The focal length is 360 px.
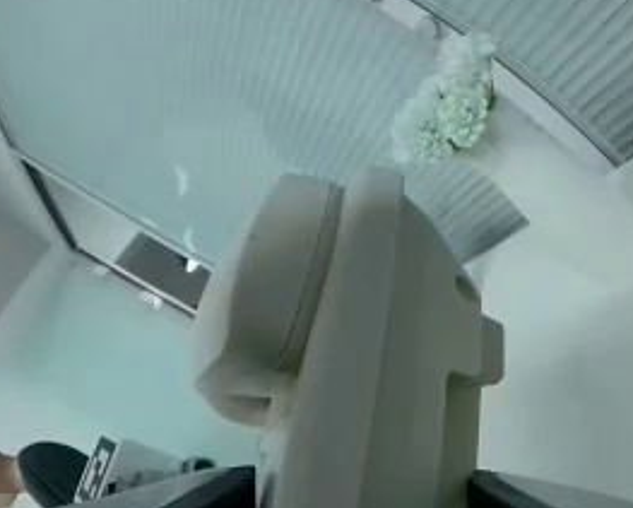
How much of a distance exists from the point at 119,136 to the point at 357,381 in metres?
1.107

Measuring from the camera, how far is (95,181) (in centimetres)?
122.5

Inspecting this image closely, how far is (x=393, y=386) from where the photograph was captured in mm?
76

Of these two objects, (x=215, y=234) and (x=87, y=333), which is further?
(x=87, y=333)

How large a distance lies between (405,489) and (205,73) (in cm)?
77.4

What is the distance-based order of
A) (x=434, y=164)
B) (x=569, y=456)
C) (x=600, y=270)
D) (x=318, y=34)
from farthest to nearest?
1. (x=434, y=164)
2. (x=318, y=34)
3. (x=600, y=270)
4. (x=569, y=456)

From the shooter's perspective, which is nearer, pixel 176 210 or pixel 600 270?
pixel 600 270

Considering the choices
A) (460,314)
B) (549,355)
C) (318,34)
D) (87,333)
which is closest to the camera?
(460,314)

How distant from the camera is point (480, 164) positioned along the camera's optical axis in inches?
12.35

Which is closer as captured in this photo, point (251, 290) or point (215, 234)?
point (251, 290)

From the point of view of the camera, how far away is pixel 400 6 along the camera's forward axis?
1.419ft

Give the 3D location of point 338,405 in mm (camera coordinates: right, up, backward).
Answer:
(4, -31, -71)

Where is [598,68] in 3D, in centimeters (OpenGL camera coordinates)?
(35.9, 25.4, -37.2)

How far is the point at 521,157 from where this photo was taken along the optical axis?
295 mm

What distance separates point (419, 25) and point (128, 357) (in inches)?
84.26

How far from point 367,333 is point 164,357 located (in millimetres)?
2207

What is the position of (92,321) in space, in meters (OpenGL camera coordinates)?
(-1.327, -0.373, -1.981)

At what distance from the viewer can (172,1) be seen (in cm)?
58.1

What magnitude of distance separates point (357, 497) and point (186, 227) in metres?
1.224

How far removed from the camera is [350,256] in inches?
3.35

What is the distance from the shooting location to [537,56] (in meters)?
0.405

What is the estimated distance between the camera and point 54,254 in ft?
6.826

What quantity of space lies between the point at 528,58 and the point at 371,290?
50.7 cm
